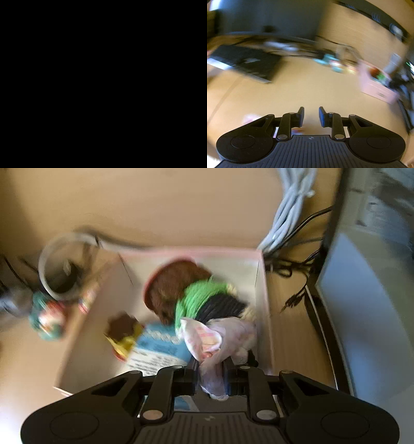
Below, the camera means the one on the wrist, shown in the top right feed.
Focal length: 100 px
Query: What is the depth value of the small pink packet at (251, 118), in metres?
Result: 0.186
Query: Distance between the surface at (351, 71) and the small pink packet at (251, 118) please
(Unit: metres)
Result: 0.451
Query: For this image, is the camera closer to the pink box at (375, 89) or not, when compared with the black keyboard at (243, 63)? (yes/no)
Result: no
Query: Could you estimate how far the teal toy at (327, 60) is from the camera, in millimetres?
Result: 430
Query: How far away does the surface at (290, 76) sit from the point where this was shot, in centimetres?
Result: 32.4
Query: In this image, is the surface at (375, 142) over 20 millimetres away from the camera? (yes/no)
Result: yes
